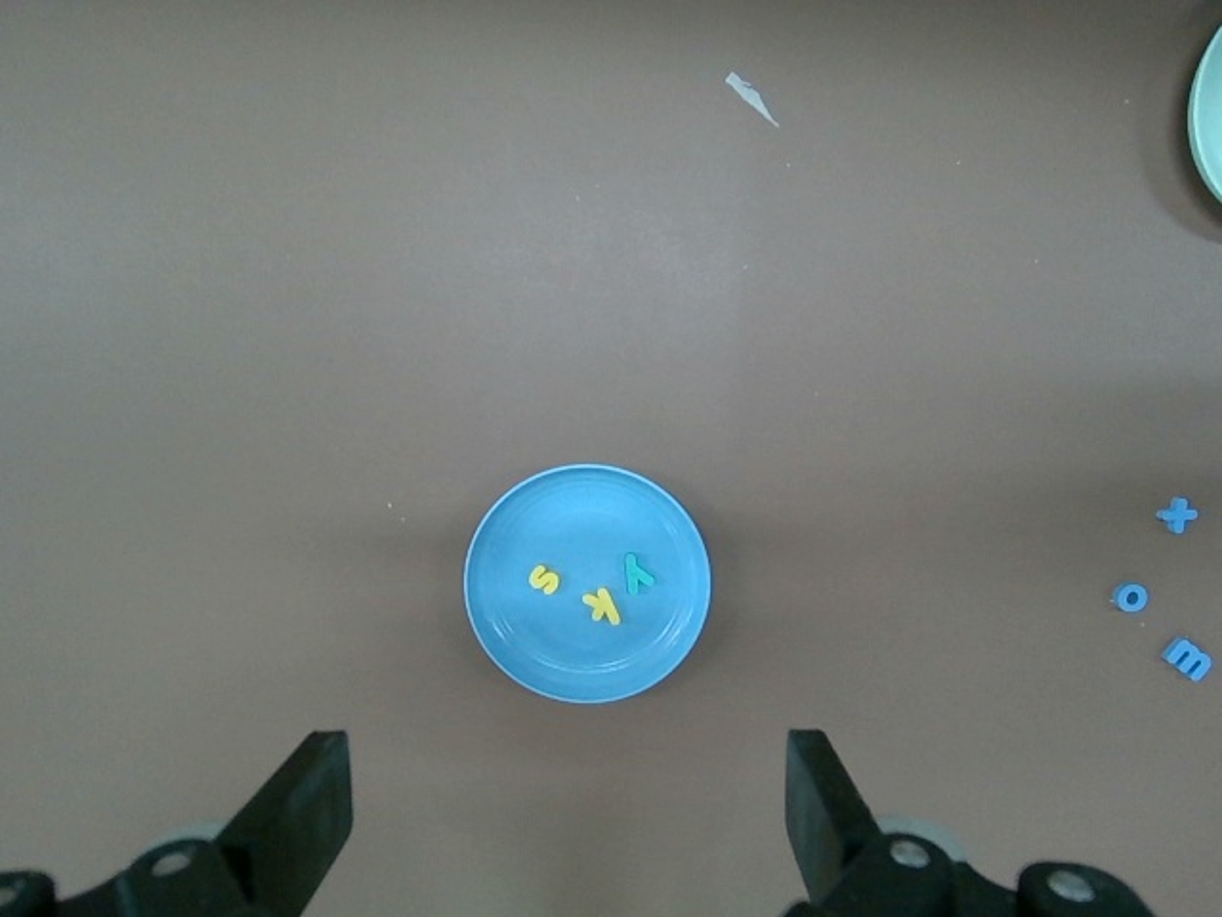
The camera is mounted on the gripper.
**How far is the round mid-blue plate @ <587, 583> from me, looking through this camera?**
613 millimeters

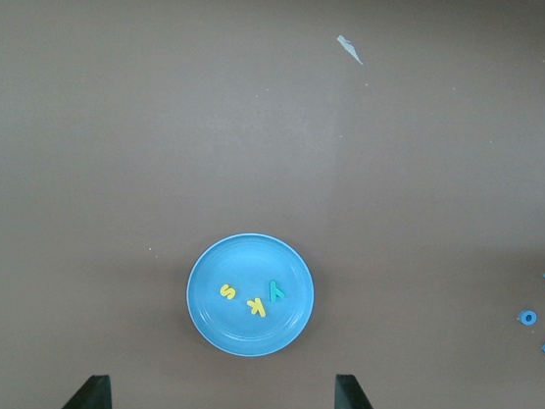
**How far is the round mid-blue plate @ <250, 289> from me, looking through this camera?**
610 millimeters

